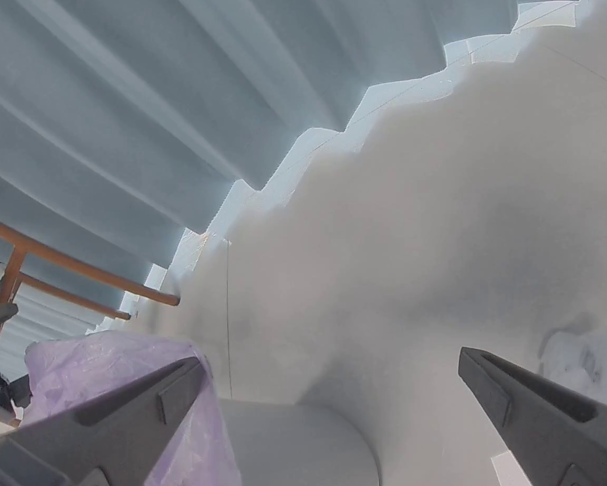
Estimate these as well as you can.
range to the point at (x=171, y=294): 65.8 cm
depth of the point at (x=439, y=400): 25.0 cm
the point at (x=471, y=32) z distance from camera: 37.8 cm
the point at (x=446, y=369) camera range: 26.0 cm
